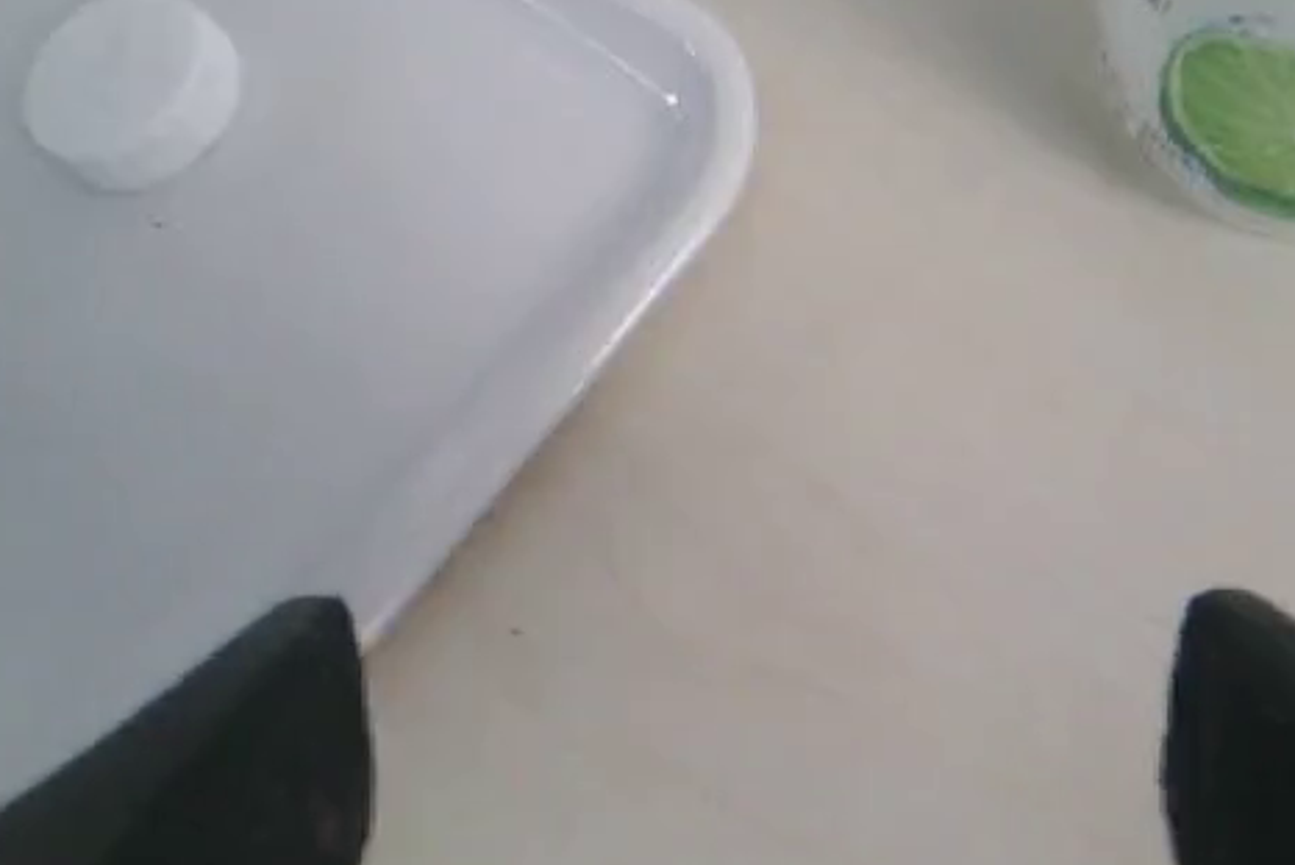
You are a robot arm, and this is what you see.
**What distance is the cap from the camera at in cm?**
26.7

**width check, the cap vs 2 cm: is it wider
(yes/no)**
yes

